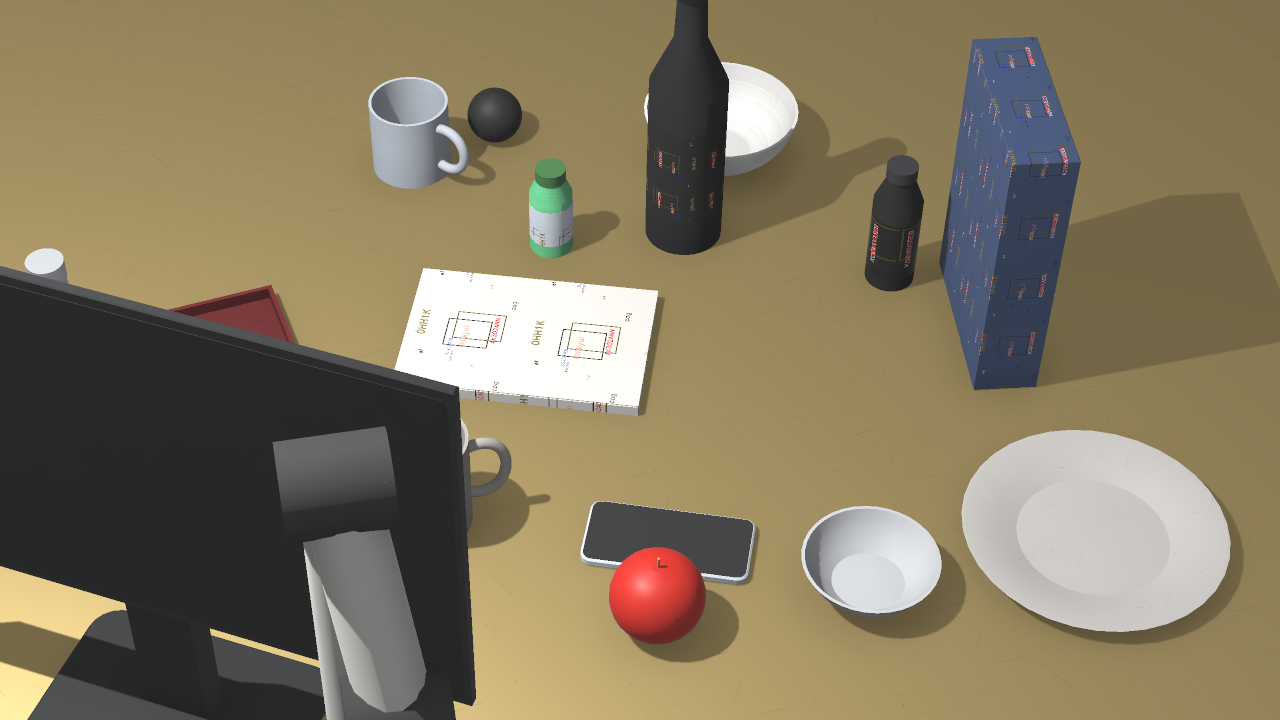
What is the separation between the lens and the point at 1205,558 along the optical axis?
1.95 meters

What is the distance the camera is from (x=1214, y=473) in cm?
203.7

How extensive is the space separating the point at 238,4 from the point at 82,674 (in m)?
0.94

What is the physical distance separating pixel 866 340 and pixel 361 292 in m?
0.49

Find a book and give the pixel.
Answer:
[531, 340]

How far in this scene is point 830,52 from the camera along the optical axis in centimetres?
247.4

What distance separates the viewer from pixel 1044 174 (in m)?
1.93

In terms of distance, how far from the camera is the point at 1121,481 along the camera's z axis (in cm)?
202.0

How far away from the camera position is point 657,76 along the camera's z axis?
2.11 metres

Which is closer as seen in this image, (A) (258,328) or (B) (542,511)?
(B) (542,511)

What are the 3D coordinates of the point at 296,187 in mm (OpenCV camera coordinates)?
(-350, -176, 2297)

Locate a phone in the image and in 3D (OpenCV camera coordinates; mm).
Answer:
[672, 530], at (28, 149, 1967)

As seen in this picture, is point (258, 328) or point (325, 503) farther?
point (258, 328)

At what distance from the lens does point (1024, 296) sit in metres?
2.03

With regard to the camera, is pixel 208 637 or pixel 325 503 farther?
pixel 208 637

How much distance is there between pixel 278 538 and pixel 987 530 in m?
0.67

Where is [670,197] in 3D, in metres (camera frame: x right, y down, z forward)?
(0.030, -0.158, 2.185)

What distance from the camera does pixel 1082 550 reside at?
1964 mm

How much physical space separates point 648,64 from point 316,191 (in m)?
0.40
